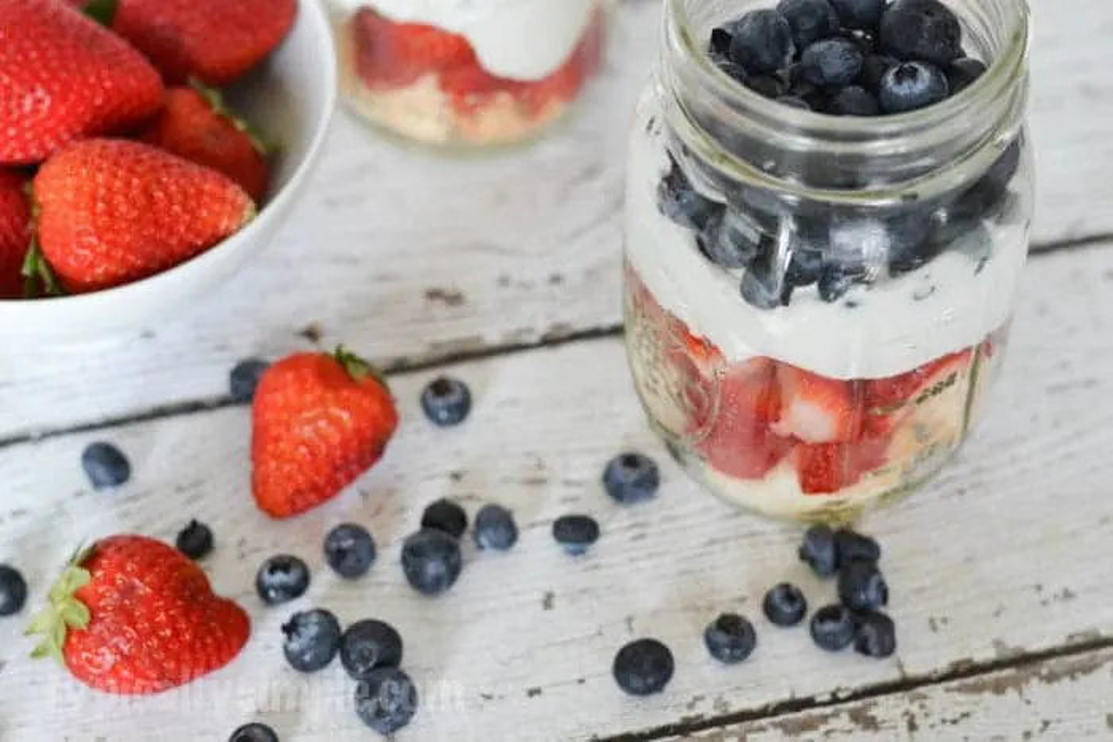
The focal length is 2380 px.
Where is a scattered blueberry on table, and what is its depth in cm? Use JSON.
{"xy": [431, 561], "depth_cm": 51.2}
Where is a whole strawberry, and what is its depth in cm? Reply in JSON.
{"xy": [129, 213], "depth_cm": 51.0}
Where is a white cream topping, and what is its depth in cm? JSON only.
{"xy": [811, 320], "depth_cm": 46.3}
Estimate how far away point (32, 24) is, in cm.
52.0
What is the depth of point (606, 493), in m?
0.533
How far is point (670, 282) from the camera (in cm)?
48.0
